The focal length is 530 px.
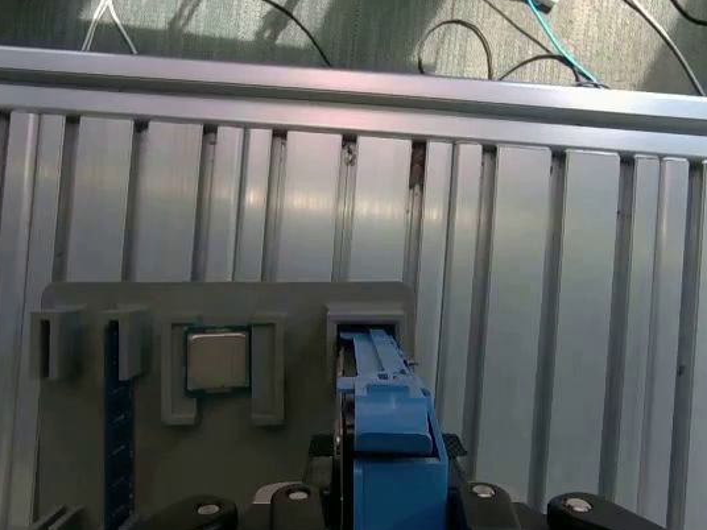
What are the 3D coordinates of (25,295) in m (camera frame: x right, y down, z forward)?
(-0.187, 0.018, 0.295)

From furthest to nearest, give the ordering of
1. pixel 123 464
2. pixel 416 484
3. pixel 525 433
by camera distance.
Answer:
1. pixel 525 433
2. pixel 123 464
3. pixel 416 484

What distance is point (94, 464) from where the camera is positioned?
0.282 m

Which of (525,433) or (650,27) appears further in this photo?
(650,27)

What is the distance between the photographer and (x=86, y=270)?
0.295m

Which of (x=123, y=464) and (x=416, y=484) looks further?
(x=123, y=464)

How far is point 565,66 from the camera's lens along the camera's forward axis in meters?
1.152

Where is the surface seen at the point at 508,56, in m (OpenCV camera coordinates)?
(0.343, -0.463, 1.149)

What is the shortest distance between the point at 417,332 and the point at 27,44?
125.6cm

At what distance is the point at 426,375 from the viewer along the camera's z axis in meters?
0.297

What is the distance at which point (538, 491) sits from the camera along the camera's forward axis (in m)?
0.298

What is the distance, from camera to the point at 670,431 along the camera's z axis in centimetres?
29.9

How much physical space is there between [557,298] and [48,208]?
29.6cm

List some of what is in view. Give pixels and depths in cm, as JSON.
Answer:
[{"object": "disk", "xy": [391, 463], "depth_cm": 11.8}]

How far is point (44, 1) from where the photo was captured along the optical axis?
1139mm

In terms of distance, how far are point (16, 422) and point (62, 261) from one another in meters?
0.095

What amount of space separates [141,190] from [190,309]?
0.076 metres

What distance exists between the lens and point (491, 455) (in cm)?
29.7
